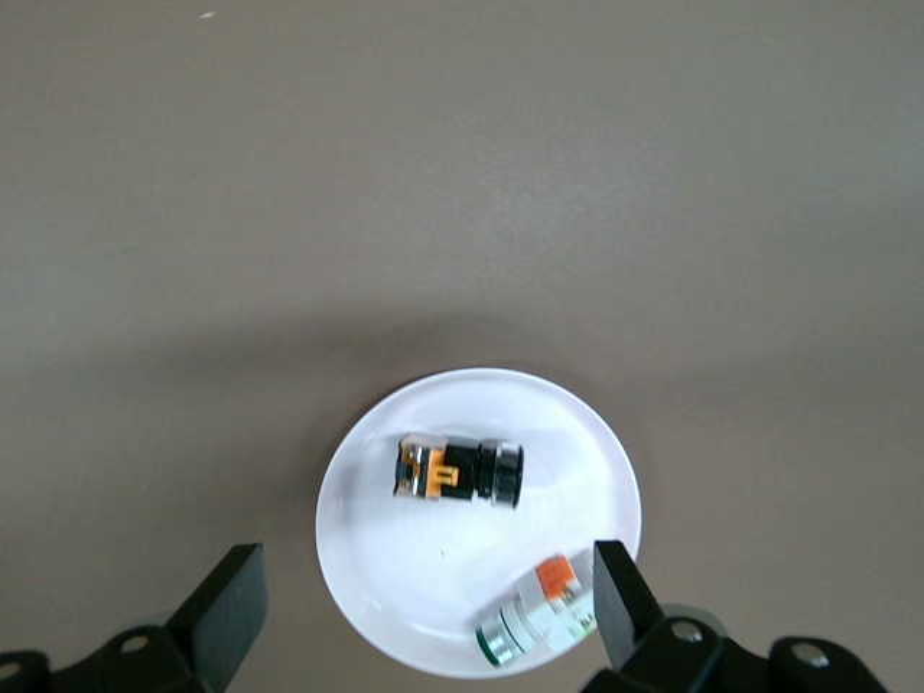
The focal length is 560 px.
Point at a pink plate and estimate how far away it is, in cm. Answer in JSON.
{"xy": [572, 462], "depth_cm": 32.8}
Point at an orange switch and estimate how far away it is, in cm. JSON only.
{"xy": [459, 474], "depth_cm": 29.0}
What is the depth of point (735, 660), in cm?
10.1
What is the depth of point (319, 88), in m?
0.295
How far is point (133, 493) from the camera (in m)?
0.318
